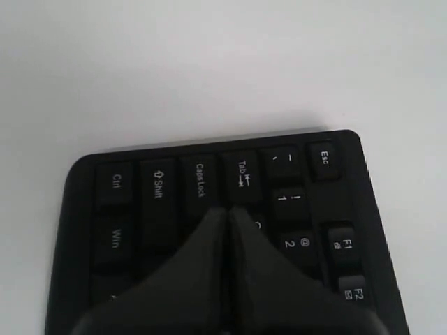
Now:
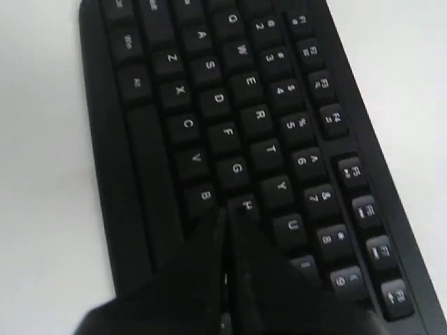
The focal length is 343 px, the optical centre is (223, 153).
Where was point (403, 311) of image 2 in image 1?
out of view
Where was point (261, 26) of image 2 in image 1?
[290, 240]
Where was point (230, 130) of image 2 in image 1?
out of view
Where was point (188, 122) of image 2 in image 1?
out of view
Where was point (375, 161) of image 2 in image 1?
out of view
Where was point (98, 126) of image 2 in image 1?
out of view
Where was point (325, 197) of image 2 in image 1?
out of view
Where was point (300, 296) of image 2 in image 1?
on the gripper
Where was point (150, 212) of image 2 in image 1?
out of view
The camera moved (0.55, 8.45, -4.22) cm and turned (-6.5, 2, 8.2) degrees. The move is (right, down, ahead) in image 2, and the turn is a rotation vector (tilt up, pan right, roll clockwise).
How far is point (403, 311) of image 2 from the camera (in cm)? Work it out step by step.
Same point in image 1: out of view, so can't triangulate
Estimated depth: about 15.4 cm
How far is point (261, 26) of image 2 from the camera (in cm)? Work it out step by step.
Same point in image 1: (290, 240)
Lens distortion: small
With the camera's turn undone = (290, 240) rotated by (6.5, -2, -8.2) degrees = (285, 190)
Shift in y = 190 - 26 = 164 px
Pixels from centre = 190 - 153 = 37 px
Depth = (focal length * move down - pixels from centre * move ahead) / shift = (343 * 8.45 - 37 * (-4.22)) / 164 = (2898.35 - (-156.14)) / 164 = 3054.49 / 164 = 18.6 cm
